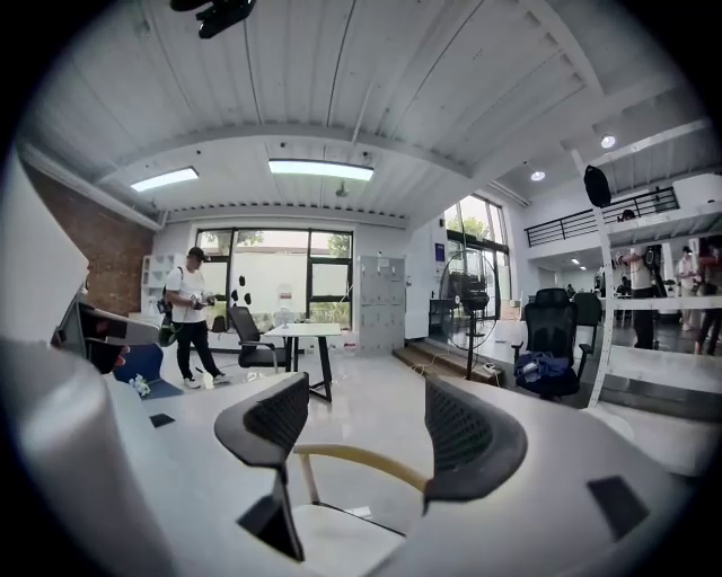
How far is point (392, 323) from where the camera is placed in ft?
11.440

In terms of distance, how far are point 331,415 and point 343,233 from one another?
367.0 centimetres

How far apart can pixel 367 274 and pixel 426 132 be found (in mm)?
2525

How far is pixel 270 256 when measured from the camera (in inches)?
139.22

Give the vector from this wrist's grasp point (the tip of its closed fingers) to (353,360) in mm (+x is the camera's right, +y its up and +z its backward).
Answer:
(-262, -1327, -3005)

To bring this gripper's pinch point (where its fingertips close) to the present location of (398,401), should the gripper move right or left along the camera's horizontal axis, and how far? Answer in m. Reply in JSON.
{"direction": "right", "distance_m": 0.357}

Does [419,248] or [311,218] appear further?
[419,248]

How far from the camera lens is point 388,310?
347.2 cm

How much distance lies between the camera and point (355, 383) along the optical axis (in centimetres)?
216.9

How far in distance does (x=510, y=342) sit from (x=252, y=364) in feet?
13.532

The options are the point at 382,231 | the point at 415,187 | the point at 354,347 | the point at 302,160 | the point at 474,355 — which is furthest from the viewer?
the point at 382,231

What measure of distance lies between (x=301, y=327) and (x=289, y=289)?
1458 mm

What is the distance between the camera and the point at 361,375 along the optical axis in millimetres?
2434

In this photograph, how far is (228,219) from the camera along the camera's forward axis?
119.47 inches

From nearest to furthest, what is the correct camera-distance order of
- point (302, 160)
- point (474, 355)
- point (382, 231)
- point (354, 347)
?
point (302, 160) < point (474, 355) < point (354, 347) < point (382, 231)

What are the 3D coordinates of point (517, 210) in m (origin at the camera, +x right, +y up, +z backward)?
(7.039, 3.664, -6.128)

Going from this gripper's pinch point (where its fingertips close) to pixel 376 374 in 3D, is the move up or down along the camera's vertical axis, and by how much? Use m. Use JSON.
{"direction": "down", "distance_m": 1.294}

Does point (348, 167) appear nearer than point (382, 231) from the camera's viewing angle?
Yes

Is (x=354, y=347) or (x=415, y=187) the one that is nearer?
(x=415, y=187)

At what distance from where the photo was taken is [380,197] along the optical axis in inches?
125.87

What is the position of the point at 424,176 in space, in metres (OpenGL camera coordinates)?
(0.946, 1.856, -2.482)

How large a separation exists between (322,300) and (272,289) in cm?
115.5

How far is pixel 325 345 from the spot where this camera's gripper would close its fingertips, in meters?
1.928

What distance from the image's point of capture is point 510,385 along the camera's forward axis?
160.4cm

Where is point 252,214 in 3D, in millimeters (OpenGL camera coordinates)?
(-2433, 1540, -3045)

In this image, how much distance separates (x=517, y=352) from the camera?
1249 mm

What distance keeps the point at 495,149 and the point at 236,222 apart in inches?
194.67
